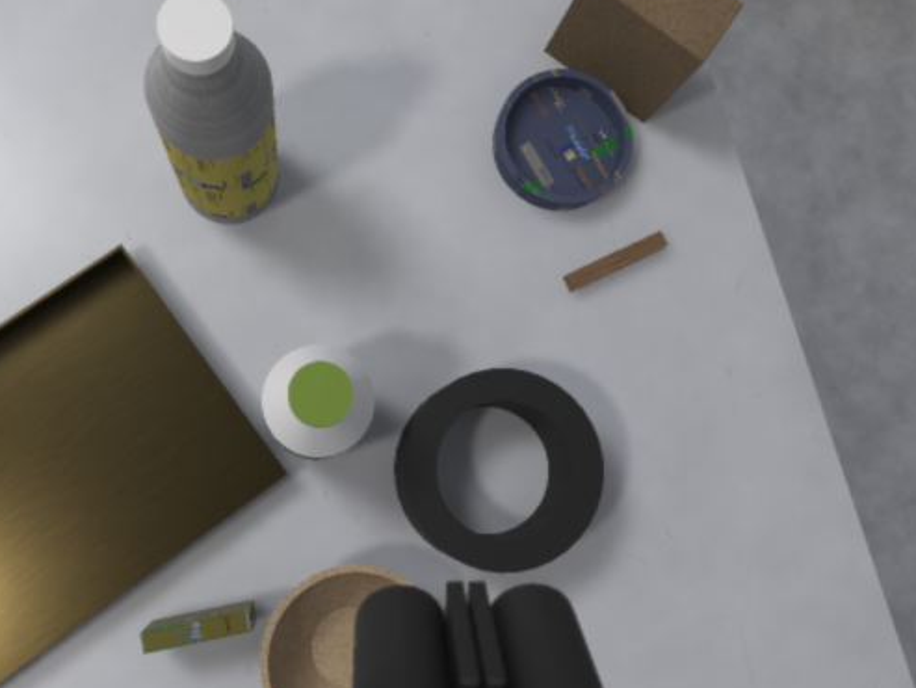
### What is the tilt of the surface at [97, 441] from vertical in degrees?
90°

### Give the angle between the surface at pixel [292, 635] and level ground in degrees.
52°

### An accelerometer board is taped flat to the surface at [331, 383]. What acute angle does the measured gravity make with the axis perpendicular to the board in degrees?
0°

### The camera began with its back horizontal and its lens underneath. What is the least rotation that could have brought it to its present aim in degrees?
13°

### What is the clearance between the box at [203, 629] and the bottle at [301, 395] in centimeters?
9 cm

